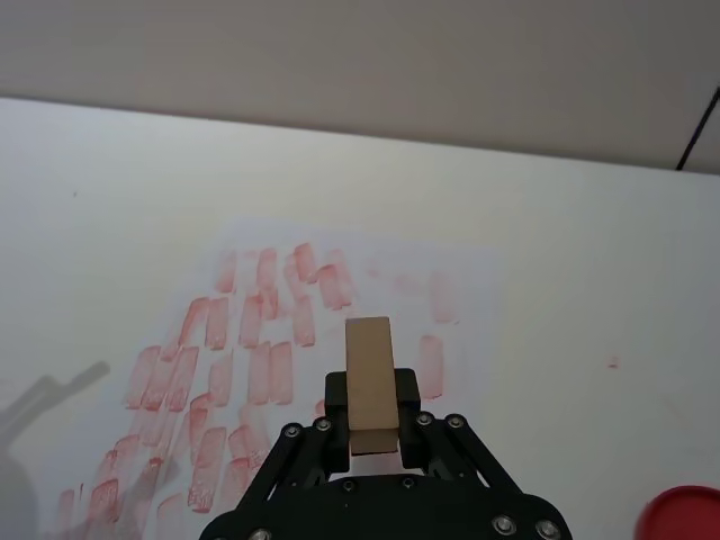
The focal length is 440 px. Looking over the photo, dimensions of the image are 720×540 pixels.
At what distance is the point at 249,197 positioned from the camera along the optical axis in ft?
1.18

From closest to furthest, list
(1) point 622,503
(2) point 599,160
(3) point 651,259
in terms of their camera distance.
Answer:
(1) point 622,503 → (3) point 651,259 → (2) point 599,160

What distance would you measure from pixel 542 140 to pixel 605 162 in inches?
2.13

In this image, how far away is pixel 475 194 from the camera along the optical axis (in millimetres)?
345

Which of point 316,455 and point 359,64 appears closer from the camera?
point 316,455

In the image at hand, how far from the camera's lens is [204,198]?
0.36 m

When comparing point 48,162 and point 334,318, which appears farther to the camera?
point 48,162

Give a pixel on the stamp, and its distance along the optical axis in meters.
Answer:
(369,384), 0.161 meters

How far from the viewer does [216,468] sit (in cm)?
22.2

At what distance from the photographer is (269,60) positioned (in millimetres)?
394

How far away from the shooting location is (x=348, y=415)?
0.511 ft

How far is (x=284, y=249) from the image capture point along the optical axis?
32.0 centimetres

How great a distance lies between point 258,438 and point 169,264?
0.492 feet

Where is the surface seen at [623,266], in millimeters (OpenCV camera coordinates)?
(173, -3, 288)

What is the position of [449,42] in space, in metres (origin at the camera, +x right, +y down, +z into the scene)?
(0.069, -0.175, 0.338)

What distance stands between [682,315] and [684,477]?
3.82 inches

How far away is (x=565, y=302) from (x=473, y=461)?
0.570 ft

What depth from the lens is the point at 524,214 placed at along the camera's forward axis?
1.070 ft
